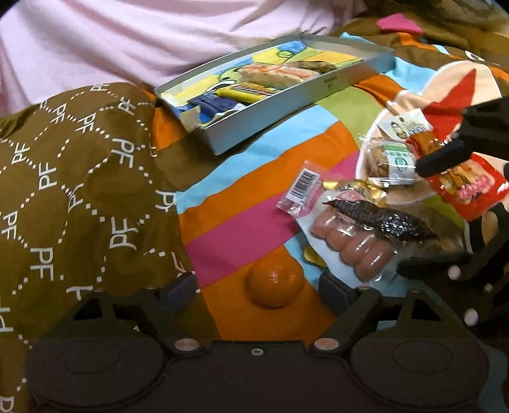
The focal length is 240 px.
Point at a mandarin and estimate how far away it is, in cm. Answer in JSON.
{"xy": [275, 287], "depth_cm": 14.3}
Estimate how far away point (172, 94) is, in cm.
36.9
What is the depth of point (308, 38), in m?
0.406
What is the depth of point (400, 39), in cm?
28.4
